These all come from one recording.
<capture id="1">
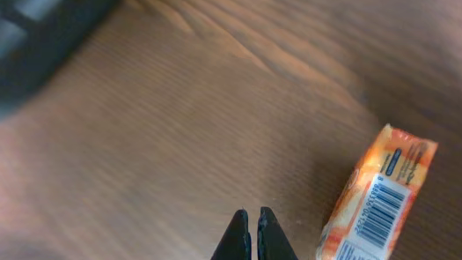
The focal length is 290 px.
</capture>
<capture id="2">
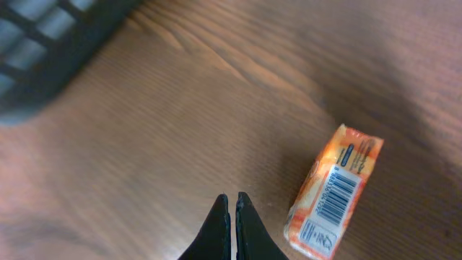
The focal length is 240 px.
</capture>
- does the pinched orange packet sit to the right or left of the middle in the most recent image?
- Right.
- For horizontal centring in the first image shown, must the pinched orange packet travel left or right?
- Left.
